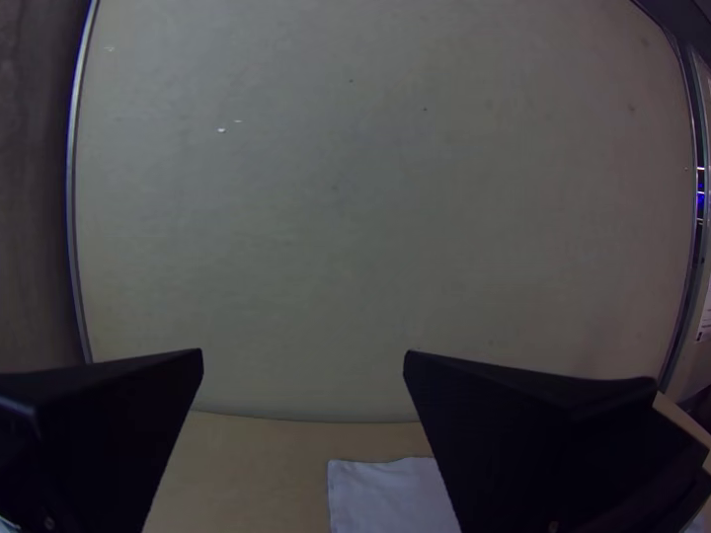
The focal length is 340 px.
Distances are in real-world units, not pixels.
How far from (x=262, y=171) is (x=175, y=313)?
0.27 metres

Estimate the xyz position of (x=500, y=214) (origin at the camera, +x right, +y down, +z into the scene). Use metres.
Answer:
(0.240, -0.084, 0.524)

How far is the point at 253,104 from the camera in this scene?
1.436ft

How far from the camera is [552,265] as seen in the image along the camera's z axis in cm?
55.7

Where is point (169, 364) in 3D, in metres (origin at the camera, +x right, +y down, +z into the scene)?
(-0.046, 0.025, 0.073)

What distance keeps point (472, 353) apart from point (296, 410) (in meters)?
0.33

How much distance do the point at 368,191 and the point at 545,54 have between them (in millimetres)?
450

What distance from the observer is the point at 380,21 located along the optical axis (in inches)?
16.96

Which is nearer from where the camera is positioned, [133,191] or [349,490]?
[349,490]

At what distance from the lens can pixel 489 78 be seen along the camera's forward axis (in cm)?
47.3

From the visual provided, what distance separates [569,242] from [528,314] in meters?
0.16

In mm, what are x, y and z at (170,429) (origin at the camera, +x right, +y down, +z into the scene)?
(-46, 42, 71)

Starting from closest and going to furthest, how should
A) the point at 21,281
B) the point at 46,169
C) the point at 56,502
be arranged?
the point at 56,502
the point at 21,281
the point at 46,169

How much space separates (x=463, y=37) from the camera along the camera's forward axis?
17.76 inches

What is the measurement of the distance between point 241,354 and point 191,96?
0.42 meters

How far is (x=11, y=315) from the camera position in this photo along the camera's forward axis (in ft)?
1.04

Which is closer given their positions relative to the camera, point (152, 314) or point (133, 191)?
point (133, 191)

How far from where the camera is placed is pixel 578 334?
600mm

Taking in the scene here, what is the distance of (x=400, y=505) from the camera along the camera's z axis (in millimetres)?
357

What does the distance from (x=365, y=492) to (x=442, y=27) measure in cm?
69.7

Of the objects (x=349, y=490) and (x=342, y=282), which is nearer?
(x=349, y=490)

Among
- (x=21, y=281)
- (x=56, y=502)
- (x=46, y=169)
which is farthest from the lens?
(x=46, y=169)

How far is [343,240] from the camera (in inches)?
19.73
